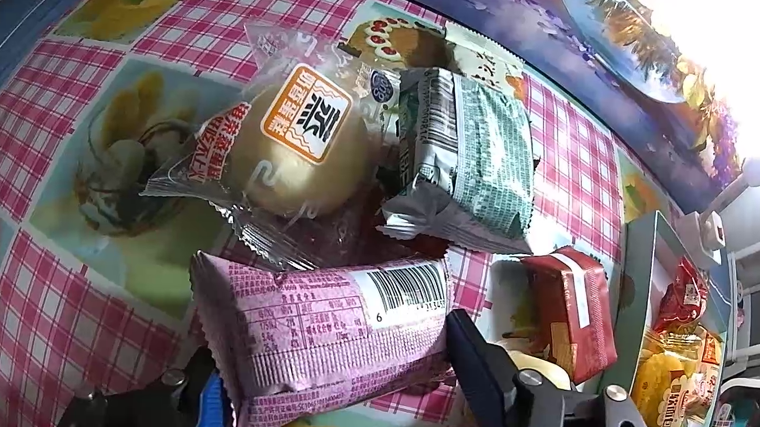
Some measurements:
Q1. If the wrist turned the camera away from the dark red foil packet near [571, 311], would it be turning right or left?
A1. left

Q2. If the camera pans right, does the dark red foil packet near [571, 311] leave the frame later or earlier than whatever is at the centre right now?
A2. later

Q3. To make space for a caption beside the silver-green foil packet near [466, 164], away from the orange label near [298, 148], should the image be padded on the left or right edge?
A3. right

